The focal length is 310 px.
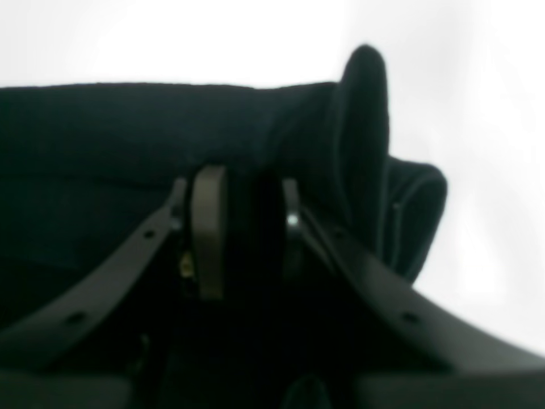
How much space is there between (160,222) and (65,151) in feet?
0.240

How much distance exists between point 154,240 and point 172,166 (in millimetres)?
50

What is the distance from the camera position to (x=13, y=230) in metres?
0.126

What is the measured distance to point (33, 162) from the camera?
127mm

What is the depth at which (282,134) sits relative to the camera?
0.376ft

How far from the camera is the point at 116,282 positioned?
65 mm

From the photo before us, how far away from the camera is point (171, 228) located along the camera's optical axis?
86 mm

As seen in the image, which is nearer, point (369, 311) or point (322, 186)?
point (369, 311)

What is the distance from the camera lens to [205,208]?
0.302 feet

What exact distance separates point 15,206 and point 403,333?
0.154 metres

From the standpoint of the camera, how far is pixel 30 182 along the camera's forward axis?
0.127 meters

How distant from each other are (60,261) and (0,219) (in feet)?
0.109

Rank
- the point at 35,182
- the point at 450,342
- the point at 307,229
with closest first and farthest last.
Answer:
the point at 450,342 < the point at 307,229 < the point at 35,182

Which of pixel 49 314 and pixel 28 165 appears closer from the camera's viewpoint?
pixel 49 314

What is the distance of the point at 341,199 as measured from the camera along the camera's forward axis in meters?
0.107

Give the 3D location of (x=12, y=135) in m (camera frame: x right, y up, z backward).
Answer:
(-0.114, 0.030, -0.127)

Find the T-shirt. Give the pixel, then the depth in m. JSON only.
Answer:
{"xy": [53, 141], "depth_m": 0.126}

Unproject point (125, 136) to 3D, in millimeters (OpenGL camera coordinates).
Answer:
(-61, 28, -124)
